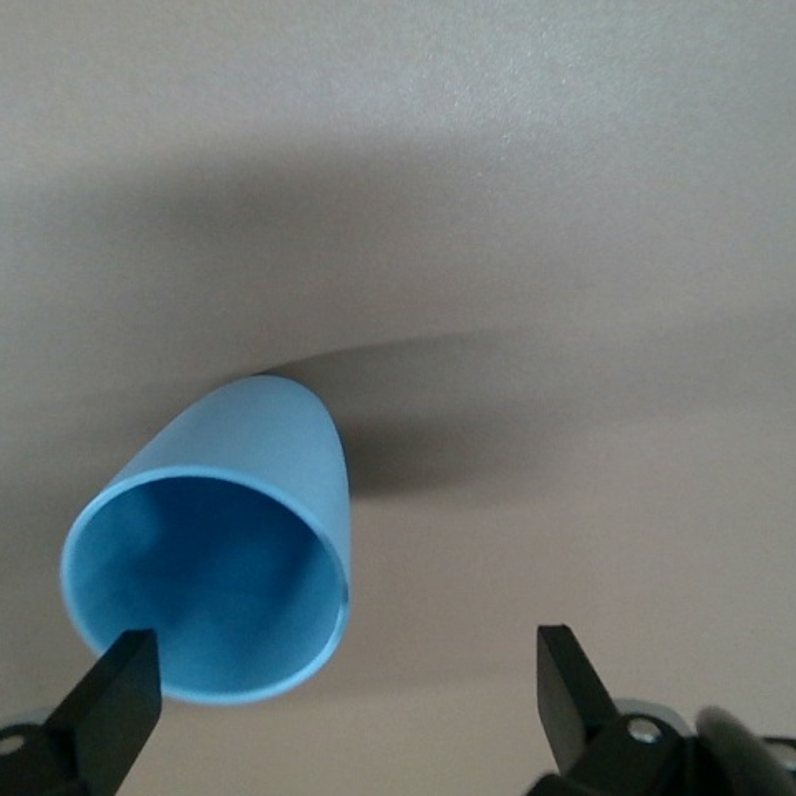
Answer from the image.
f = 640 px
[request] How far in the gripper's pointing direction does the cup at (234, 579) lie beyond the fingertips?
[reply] 2.6 inches
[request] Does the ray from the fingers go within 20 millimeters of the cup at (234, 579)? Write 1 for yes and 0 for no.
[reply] 0
